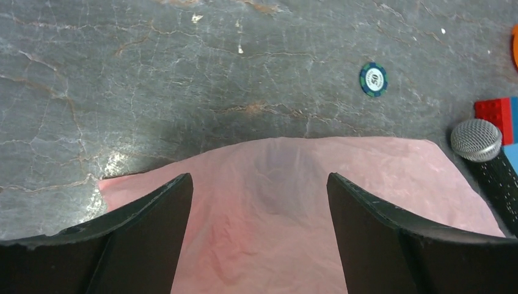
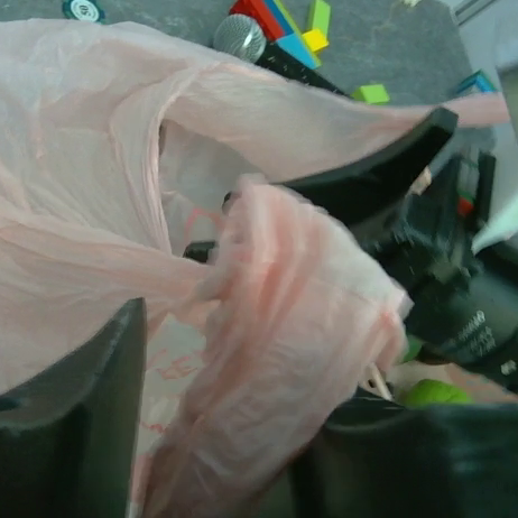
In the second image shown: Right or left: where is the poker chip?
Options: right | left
left
